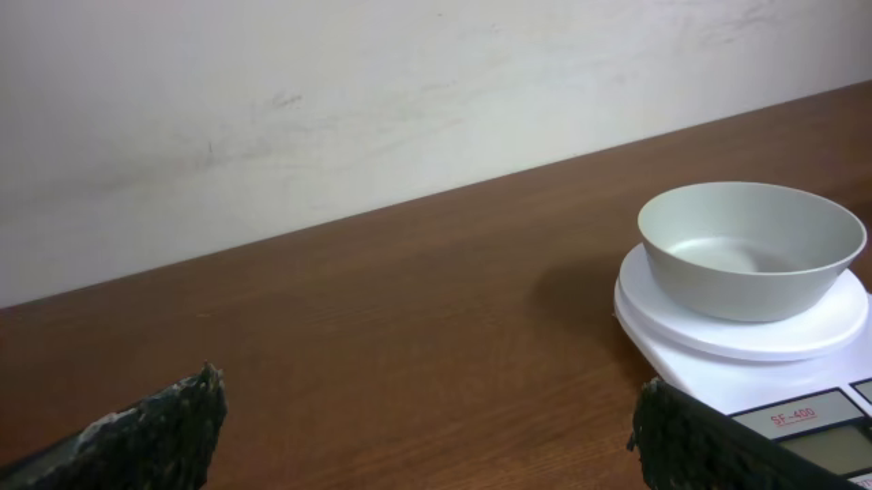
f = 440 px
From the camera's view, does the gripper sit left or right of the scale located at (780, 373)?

Left

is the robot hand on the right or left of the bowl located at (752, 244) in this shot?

Left

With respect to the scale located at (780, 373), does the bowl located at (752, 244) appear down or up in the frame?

Up

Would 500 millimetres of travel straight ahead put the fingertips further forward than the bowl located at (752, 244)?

Yes

